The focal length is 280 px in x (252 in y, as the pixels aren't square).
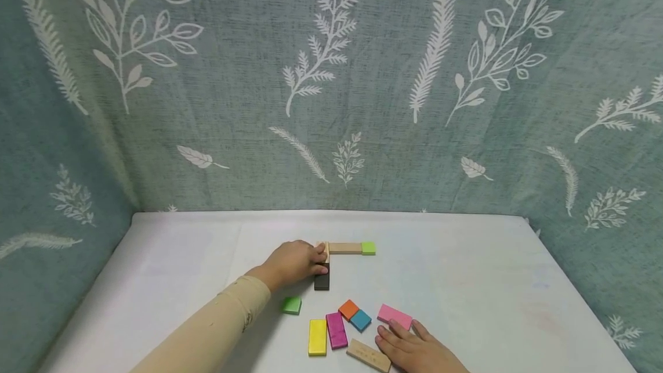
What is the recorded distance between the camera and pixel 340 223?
0.70 meters

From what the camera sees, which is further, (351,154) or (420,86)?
(351,154)

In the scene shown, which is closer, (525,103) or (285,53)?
(285,53)

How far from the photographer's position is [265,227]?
2.237 feet

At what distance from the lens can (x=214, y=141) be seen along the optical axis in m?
0.60

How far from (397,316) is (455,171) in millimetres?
384

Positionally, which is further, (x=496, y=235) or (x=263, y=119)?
(x=496, y=235)

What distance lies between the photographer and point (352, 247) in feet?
2.10

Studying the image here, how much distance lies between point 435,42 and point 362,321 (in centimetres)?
57.3

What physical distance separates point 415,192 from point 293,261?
14.29 inches

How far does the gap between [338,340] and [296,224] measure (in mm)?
296

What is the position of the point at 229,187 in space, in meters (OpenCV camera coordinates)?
(-0.239, 0.002, 0.673)

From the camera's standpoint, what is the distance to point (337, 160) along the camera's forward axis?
638mm

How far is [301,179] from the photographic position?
2.195 feet

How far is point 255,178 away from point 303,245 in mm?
225

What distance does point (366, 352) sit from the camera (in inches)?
18.60

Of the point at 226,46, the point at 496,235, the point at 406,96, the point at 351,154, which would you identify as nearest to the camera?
the point at 226,46

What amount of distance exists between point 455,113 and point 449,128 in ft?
0.12

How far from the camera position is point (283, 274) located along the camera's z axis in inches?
19.20

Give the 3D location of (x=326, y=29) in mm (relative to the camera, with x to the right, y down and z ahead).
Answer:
(-8, -293, 475)

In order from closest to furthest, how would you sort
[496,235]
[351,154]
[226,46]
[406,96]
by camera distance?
[226,46] → [406,96] → [351,154] → [496,235]

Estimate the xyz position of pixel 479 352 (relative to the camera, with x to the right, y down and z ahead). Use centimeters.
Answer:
(26.1, 32.6, 48.4)

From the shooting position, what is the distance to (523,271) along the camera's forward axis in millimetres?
609
